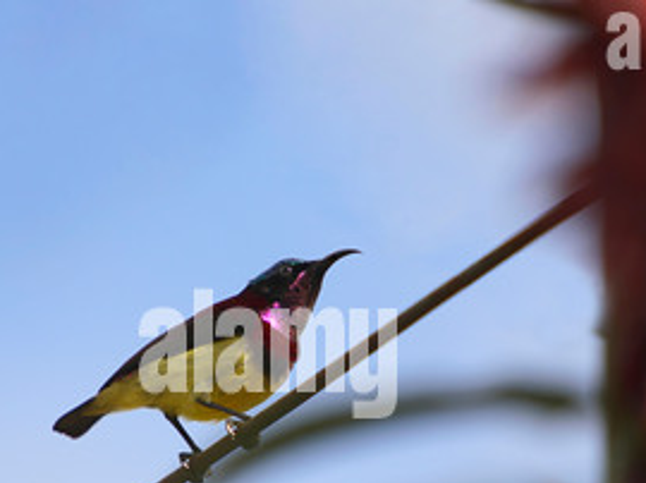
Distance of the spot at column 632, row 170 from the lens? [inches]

7.8 in

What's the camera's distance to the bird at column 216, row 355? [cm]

48.4 cm

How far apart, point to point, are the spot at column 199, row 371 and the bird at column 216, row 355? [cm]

0.7 cm

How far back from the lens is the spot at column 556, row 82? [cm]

20.2 cm

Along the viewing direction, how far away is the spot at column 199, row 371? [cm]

48.4 cm

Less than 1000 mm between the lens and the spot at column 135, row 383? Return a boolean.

True

